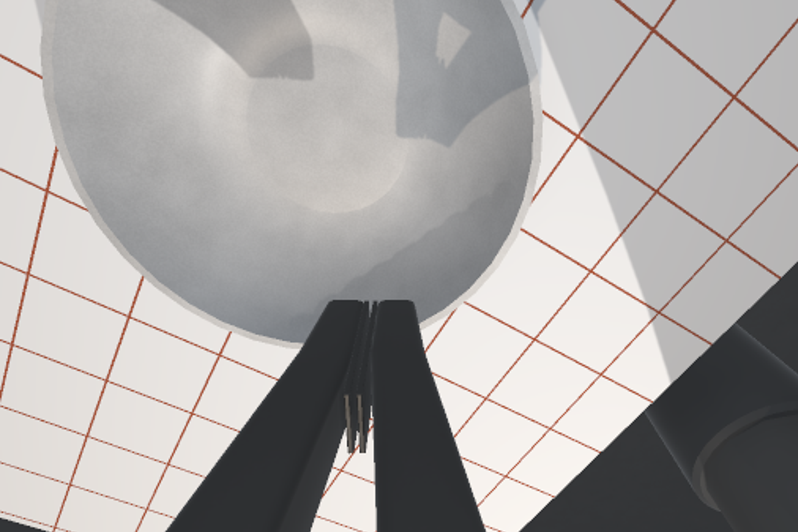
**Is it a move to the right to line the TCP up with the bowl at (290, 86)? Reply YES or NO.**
NO

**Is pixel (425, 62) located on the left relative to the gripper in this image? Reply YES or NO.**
NO

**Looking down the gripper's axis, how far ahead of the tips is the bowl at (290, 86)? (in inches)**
3.6 inches

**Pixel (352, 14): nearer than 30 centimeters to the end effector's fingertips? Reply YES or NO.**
YES

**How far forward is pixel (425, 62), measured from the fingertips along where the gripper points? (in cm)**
8.4 centimeters

